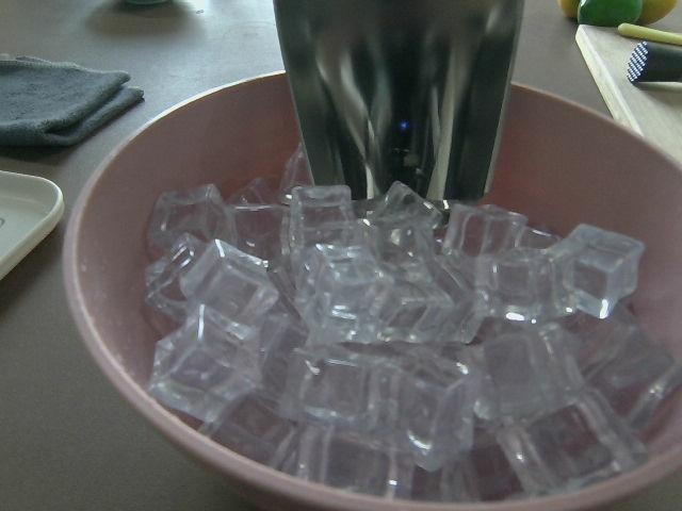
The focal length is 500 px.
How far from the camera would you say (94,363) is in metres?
0.222

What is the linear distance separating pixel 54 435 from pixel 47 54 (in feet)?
1.405

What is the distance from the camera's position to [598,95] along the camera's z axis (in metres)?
0.443

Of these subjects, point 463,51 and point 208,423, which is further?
point 463,51

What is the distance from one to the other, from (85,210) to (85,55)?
414mm

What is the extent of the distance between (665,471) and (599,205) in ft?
0.444

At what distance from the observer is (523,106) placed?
8.61 inches

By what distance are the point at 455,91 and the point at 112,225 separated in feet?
0.466

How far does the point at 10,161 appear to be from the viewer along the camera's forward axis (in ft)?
1.117

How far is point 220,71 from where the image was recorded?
18.10 inches

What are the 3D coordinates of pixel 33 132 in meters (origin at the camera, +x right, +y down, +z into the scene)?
(-0.217, -0.089, 0.349)

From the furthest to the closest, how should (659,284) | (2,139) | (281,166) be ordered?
1. (2,139)
2. (281,166)
3. (659,284)

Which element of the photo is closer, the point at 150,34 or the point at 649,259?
the point at 649,259

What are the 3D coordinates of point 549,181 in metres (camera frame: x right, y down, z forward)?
(0.093, -0.034, 0.221)

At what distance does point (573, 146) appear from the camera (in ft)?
0.693

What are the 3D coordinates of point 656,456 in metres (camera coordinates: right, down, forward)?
(0.070, 0.044, 0.109)

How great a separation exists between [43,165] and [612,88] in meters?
0.450

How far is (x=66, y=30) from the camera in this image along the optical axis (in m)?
0.533

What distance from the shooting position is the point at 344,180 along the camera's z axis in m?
0.226

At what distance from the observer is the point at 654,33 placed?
1.642 ft

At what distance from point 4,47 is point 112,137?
245 mm

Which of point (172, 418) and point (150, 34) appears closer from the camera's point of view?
point (172, 418)

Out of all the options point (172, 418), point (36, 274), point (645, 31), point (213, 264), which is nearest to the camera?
point (172, 418)
